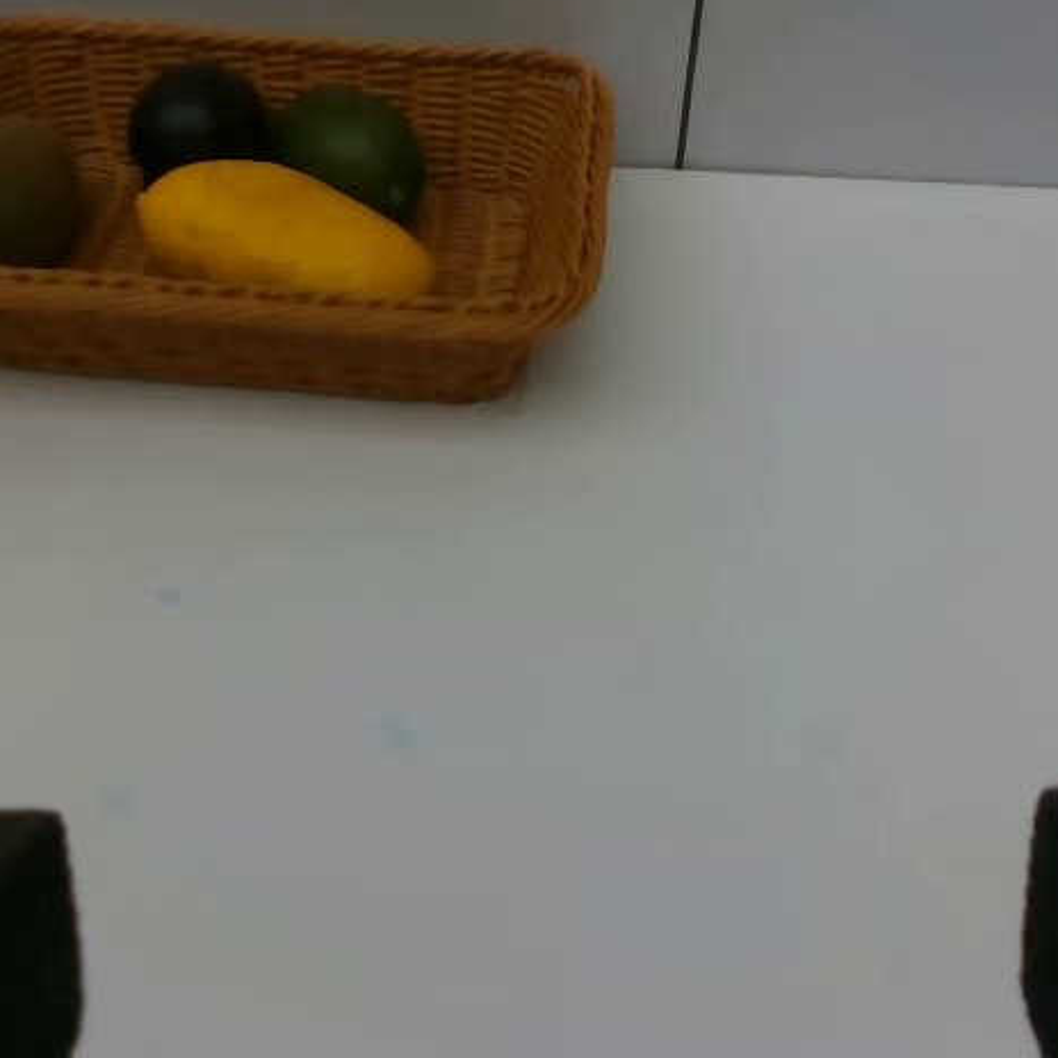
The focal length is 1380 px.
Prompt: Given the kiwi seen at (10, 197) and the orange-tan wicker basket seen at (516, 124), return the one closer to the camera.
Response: the kiwi

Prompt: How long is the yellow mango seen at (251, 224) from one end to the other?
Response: 112 millimetres

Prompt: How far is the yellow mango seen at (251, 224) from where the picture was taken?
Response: 537 millimetres

